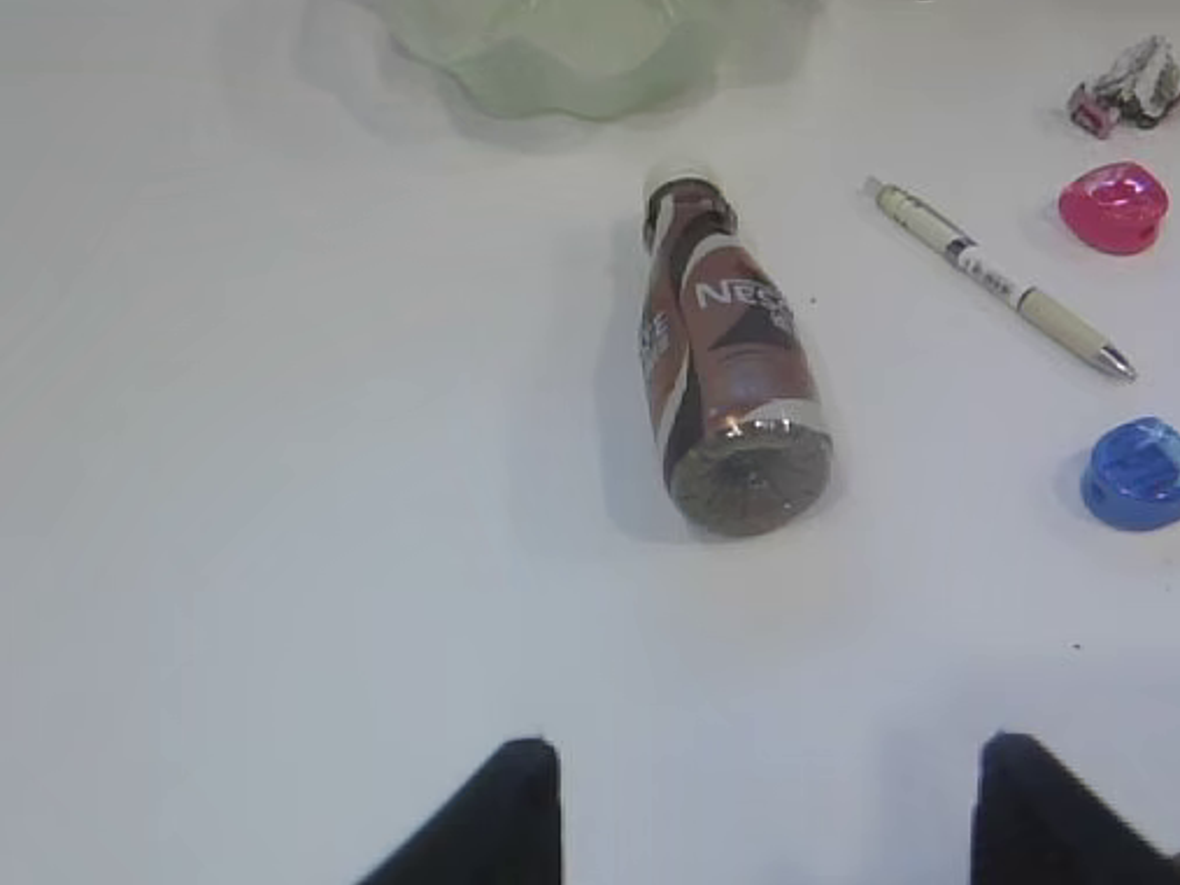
Along the camera's viewing axis, the coffee is 369 mm out.
Width-wise, the coffee comes in at 56 mm.
